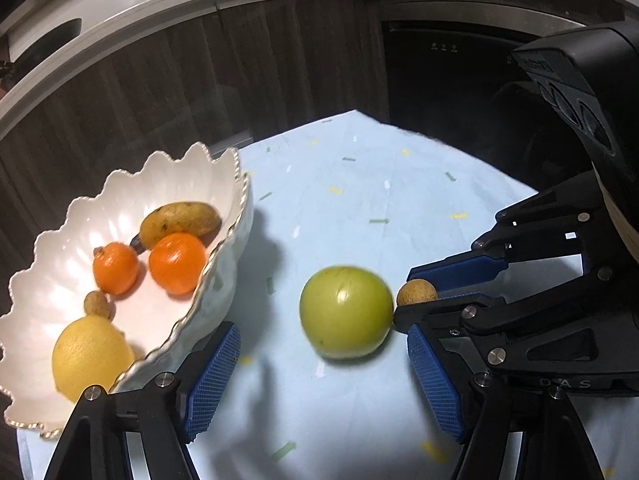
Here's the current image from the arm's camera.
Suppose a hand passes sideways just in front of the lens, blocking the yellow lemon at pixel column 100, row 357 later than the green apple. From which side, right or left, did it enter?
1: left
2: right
2
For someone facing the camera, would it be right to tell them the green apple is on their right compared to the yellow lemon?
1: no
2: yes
1
